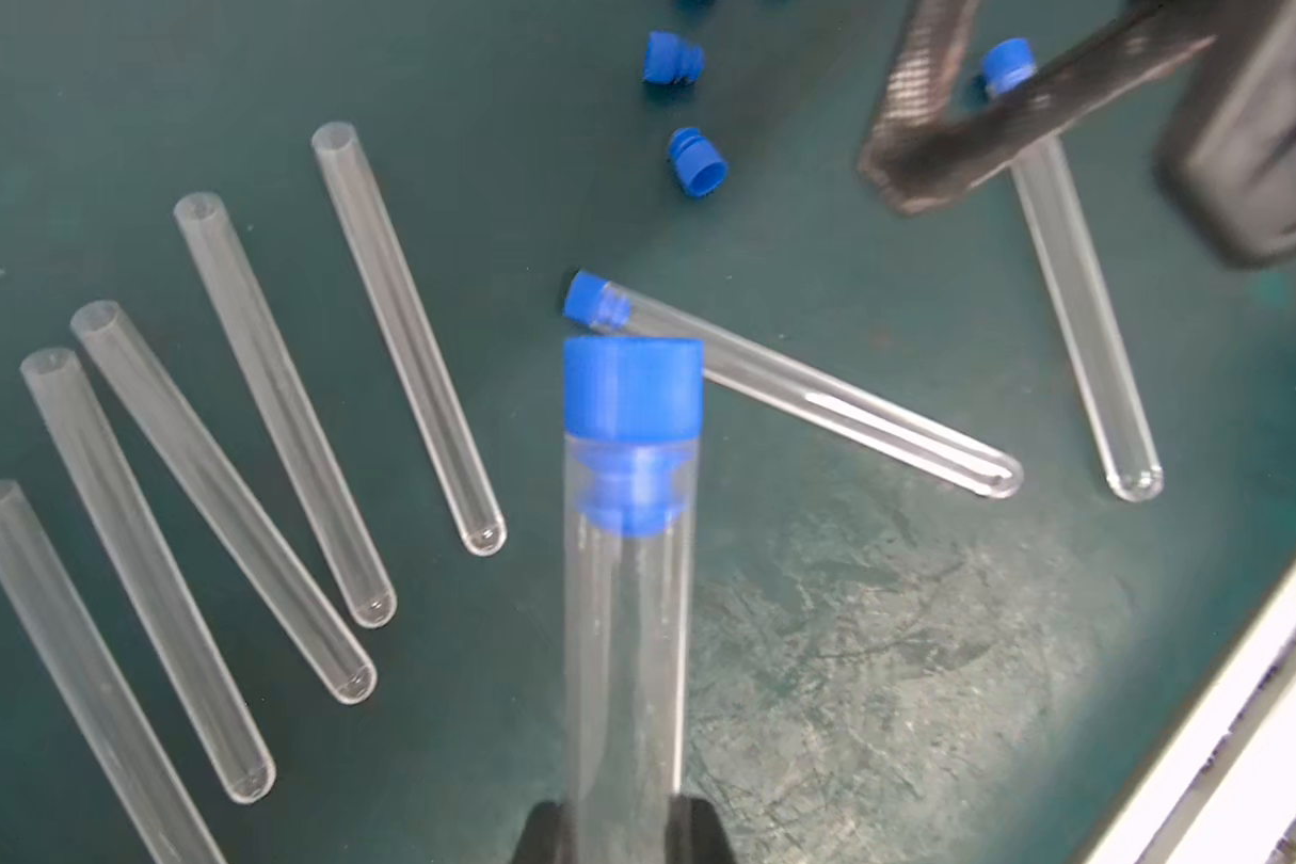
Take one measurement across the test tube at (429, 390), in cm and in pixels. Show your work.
Real size ≈ 15.6 cm
Opposite edges: (328, 122), (491, 554)
Size in the image = √((491 - 328)² + (554 - 122)²) = 462 px
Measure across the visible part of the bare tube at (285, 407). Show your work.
Real size ≈ 15.6 cm
Opposite edges: (191, 194), (381, 624)
Size in the image = √((381 - 191)² + (624 - 194)²) = 470 px
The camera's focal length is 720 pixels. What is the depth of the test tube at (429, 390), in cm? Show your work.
Depth = focal length · real size / size in the image = 720 · 15.6 / 462 = 24.3 cm
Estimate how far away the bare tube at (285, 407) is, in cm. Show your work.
Depth = focal length · real size / size in the image = 720 · 15.6 / 470 = 23.9 cm
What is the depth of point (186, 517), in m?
0.228
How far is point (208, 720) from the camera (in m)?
0.216
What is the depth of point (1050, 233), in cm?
25.7
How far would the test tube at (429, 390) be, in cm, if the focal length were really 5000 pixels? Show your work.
Depth = focal length · real size / size in the image = 5000 · 15.6 / 462 = 168.8 cm
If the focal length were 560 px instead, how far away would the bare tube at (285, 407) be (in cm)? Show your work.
Depth = focal length · real size / size in the image = 560 · 15.6 / 470 = 18.6 cm
